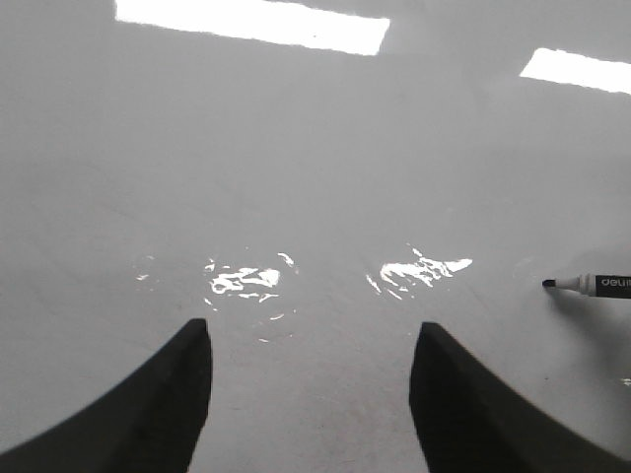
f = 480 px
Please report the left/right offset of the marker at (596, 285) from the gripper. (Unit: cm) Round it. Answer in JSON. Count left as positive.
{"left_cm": -18}
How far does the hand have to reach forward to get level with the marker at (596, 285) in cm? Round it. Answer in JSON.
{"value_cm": 18}
